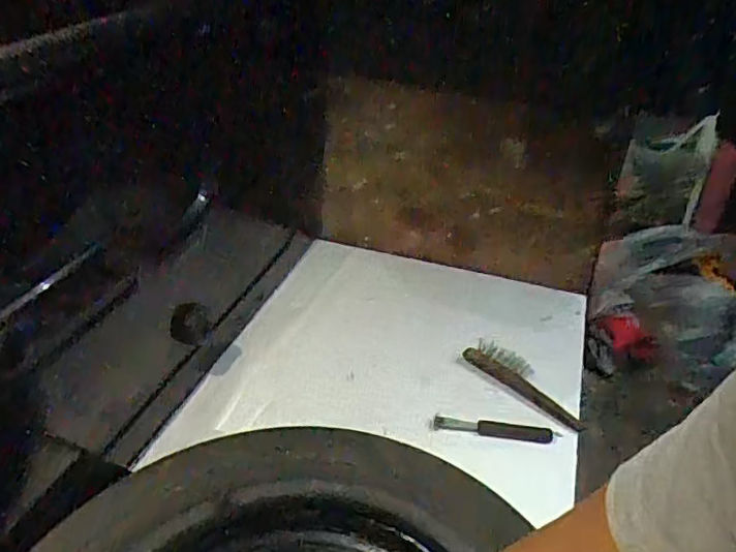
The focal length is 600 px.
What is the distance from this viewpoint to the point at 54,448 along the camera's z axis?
27.02 inches

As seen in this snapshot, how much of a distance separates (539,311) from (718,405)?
773 mm

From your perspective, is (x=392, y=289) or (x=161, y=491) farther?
(x=392, y=289)

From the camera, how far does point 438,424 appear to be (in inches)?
33.20

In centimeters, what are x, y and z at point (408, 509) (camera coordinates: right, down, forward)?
(3.8, 21.8, 56.4)

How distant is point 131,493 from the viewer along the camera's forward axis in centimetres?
56.5

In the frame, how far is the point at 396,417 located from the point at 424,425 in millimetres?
45

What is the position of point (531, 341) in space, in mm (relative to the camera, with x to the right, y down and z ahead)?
(288, 115, 1061)

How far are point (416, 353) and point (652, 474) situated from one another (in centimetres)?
66.0

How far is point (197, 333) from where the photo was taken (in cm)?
89.5

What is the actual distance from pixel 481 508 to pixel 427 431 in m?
0.283

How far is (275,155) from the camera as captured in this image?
32.22 inches

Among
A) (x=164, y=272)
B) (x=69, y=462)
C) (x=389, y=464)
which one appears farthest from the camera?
(x=164, y=272)

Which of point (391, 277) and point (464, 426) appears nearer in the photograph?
point (464, 426)

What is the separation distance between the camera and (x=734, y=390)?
0.285 meters

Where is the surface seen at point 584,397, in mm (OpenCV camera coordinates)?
(322, 181, 899)

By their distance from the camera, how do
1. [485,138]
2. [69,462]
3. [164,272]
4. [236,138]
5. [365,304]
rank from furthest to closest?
1. [365,304]
2. [164,272]
3. [236,138]
4. [69,462]
5. [485,138]

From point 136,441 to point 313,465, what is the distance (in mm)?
305

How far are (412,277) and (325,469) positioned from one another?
525 mm

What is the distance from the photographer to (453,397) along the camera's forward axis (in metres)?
0.880

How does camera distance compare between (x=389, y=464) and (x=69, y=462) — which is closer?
(x=389, y=464)

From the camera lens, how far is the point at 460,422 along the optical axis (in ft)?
2.772

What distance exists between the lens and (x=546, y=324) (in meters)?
1.054
